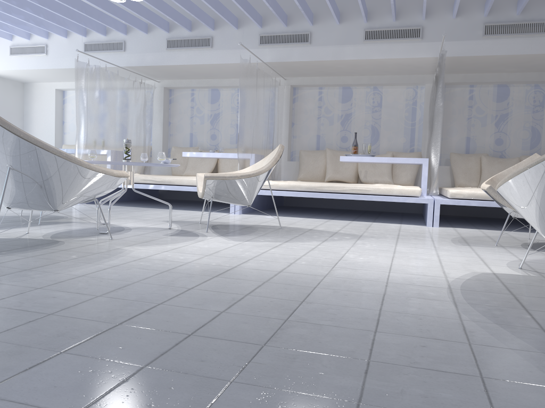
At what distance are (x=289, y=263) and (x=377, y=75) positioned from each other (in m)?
5.10

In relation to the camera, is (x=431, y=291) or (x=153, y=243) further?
(x=153, y=243)

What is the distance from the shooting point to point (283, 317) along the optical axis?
1.60 m

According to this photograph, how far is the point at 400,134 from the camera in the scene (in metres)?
7.10

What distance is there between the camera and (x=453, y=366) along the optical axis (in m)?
1.23

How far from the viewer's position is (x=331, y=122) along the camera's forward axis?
7378mm

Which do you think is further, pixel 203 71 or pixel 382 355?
pixel 203 71

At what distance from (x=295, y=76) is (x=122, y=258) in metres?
5.35

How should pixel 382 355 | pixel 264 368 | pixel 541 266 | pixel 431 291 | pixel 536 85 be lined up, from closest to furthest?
pixel 264 368, pixel 382 355, pixel 431 291, pixel 541 266, pixel 536 85

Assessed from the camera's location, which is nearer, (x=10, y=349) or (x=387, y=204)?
(x=10, y=349)

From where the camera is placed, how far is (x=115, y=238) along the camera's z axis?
325 cm

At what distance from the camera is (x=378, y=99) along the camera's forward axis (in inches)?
282

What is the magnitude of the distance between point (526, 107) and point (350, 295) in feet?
19.5

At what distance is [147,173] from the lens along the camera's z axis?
7777 mm

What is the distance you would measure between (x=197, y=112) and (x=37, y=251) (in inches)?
223

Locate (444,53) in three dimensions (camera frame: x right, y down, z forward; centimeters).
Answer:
(177, -155, 486)

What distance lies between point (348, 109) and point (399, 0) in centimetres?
182

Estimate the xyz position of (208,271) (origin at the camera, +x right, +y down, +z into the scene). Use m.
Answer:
(-0.31, 0.33, 2.31)

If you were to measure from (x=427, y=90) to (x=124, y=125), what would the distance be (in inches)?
177

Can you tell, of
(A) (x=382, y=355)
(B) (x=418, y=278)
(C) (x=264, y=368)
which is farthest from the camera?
(B) (x=418, y=278)

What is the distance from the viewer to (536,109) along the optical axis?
6568 millimetres

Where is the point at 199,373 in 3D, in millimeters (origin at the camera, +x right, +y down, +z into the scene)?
(-176, 408, 1135)

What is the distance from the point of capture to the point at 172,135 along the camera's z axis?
8163mm
